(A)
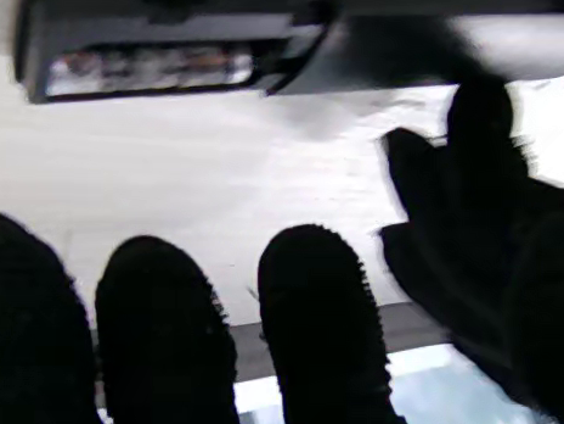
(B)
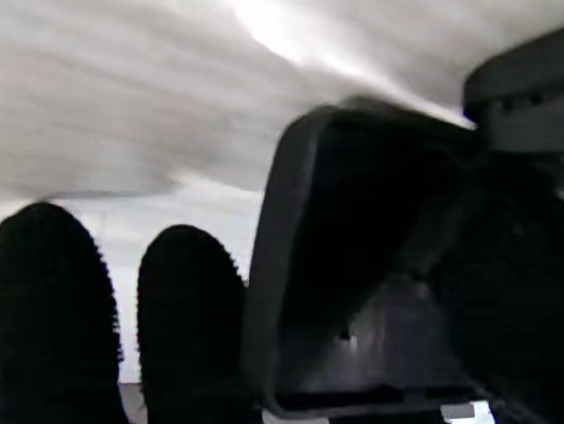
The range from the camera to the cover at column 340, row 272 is 88mm.
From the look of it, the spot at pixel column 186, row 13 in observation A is 119mm from the camera.
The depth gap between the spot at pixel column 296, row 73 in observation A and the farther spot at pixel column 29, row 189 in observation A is 51mm.
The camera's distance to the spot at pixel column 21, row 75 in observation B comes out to 67mm.
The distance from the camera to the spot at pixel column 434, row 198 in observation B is 88mm.
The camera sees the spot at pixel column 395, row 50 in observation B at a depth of 70mm.
